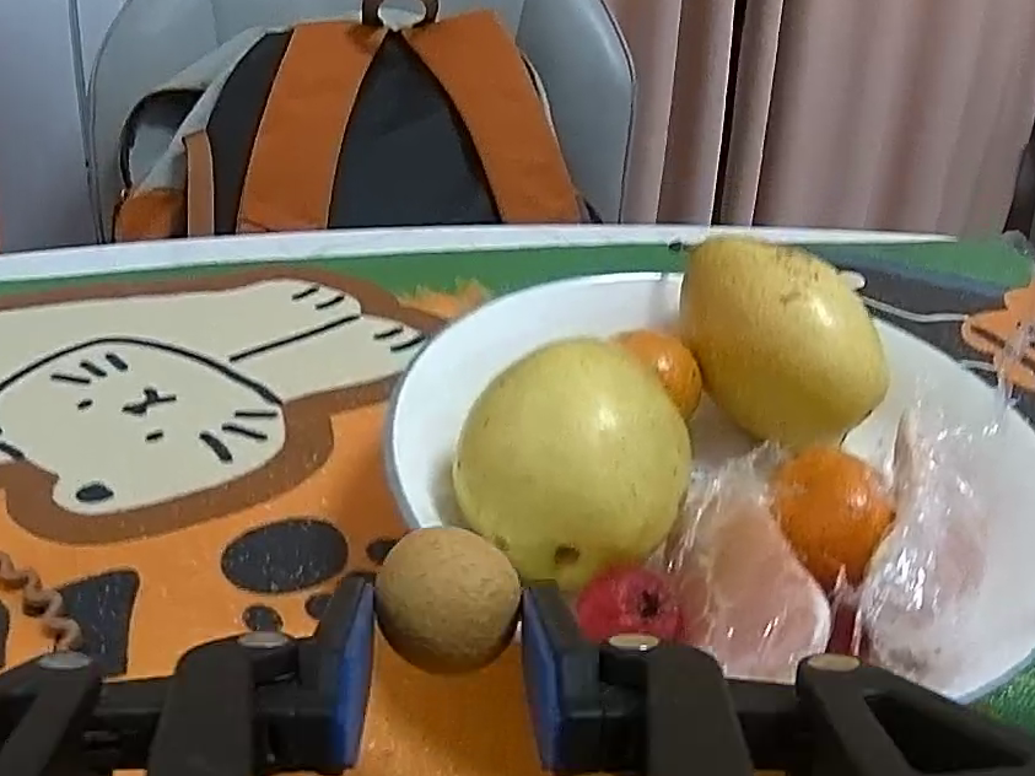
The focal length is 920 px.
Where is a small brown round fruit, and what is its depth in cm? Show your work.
Location: (445, 593)
Edges: (448, 528), (448, 673)
Size in pixels = 673 - 528 = 145 px
True size: about 2.5 cm
Distance = focal length * true size / size in pixels = 920 * 2.5 / 145 = 15.9 cm
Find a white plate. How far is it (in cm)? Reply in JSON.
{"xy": [1024, 494], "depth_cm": 23.7}
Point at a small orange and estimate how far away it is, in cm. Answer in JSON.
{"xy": [833, 505], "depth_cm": 22.3}
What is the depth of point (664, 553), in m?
0.229
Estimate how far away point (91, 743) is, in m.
0.088
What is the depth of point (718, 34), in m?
1.460
